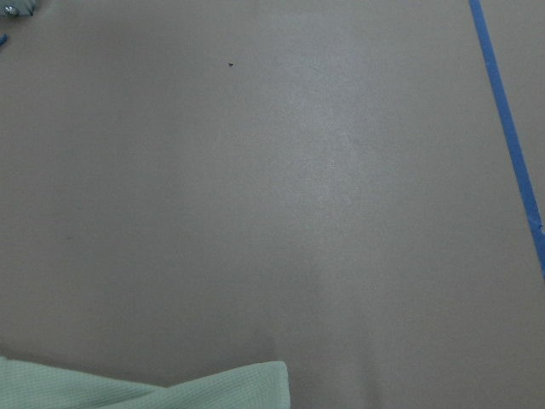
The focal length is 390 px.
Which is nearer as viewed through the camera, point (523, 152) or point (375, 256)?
point (375, 256)

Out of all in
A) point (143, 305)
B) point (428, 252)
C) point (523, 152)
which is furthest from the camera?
point (523, 152)

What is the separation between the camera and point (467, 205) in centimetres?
28.6

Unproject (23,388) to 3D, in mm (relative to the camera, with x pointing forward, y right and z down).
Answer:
(231, -148, 110)

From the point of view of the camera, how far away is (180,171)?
0.284 metres

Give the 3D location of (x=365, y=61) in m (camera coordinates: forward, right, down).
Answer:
(0.323, 0.076, -0.116)

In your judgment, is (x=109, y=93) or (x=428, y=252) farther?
(x=109, y=93)

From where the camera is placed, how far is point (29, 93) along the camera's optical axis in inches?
11.81

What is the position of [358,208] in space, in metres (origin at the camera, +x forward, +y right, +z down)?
(0.281, 0.060, 0.004)

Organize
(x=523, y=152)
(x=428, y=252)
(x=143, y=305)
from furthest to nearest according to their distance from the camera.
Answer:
1. (x=523, y=152)
2. (x=428, y=252)
3. (x=143, y=305)

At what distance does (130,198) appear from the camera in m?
0.276

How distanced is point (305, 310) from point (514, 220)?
0.546 ft

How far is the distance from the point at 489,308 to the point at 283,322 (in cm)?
13.8

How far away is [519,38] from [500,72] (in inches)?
1.71

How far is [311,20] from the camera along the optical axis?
0.335 meters

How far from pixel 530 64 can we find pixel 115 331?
381mm

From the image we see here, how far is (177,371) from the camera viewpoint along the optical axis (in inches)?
9.43

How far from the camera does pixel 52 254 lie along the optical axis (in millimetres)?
261

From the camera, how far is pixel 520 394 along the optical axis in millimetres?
245

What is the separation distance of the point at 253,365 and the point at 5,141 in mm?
237

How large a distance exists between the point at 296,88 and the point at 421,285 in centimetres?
17.4

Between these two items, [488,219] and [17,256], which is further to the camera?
[488,219]

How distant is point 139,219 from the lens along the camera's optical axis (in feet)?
0.891
